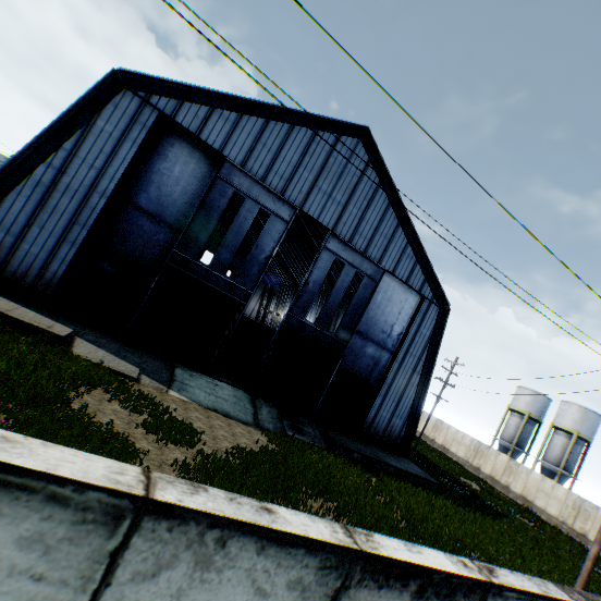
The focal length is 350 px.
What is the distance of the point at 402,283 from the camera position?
23.1m

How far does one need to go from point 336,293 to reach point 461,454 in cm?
3287

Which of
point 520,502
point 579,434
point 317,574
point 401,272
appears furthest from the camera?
point 579,434

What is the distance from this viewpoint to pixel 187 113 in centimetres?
1769

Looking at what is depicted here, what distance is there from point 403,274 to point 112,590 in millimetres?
23144

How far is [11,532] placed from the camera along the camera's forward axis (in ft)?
4.24

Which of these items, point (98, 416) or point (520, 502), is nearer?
point (98, 416)

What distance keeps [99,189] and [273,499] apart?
15.3m

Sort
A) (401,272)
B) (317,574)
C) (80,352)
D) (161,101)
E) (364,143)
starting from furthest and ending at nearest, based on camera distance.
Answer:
(401,272)
(364,143)
(161,101)
(80,352)
(317,574)

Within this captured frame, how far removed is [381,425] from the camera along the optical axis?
23.5m

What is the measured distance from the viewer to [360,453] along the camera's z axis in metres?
18.9

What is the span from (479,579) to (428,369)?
2376 centimetres

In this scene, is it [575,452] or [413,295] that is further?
[575,452]

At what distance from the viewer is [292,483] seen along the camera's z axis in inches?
458

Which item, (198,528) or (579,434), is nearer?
(198,528)

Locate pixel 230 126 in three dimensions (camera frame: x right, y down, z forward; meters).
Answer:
(-3.56, -8.93, 18.45)

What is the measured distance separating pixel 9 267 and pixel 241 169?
1136 centimetres

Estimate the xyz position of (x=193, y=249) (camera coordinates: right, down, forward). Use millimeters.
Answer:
(-5423, -2564, 18131)

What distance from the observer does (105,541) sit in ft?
4.61

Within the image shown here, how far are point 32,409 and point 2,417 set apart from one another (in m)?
0.67

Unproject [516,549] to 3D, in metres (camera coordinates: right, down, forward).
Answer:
(10.81, 12.41, 16.53)

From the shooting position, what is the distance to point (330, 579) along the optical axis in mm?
1812

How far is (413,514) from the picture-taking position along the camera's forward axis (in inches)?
567
